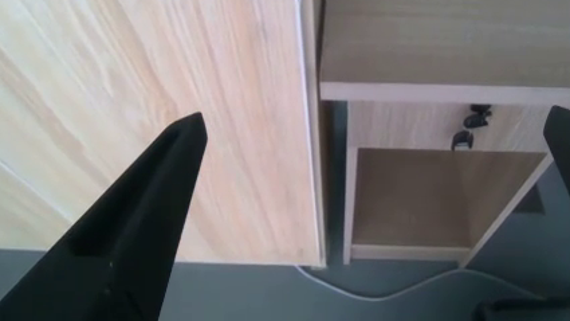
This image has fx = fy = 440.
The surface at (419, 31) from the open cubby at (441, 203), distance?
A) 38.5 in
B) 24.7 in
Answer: B)
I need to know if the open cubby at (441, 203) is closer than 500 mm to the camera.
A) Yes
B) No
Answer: B)
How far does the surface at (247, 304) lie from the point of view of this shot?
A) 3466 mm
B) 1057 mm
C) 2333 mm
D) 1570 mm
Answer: B)
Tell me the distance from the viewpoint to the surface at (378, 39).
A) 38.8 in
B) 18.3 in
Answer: B)
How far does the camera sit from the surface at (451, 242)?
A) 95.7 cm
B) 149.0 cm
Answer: A)
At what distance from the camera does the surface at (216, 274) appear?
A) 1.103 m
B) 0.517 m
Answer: A)
